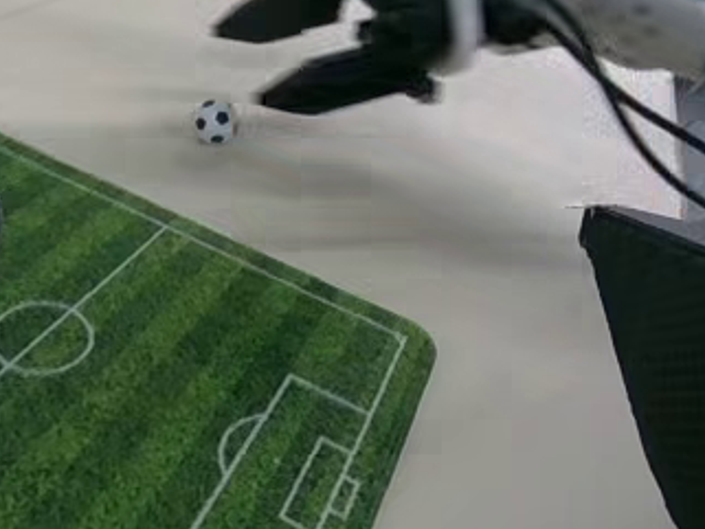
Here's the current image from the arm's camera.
Question: What's the z-distance of the point at [519, 1] from the camera? Report lengths in meters. Format: JSON
Answer: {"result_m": 0.387}

Question: does the camera sit more than 0.2m from the point at [209, 205]
Format: JSON
Answer: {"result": true}

Question: Which has more distance from the camera: the point at [670, 484] or the point at [534, 345]? Format: JSON
Answer: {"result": "point at [534, 345]"}

Question: Please compute the straight-line distance between the point at [519, 1] and the point at [209, 205]. Report lengths in meters. Format: JSON
Answer: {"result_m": 0.164}

Question: Quick one: depth of the point at [174, 106]? Report lengths in meters. Format: JSON
Answer: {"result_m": 0.432}

